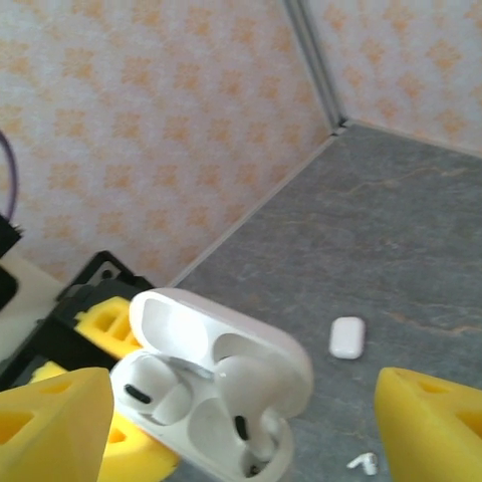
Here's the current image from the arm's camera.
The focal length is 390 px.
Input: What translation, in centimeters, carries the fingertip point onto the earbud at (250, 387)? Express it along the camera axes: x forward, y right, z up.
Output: 0.6, 0.2, -0.3
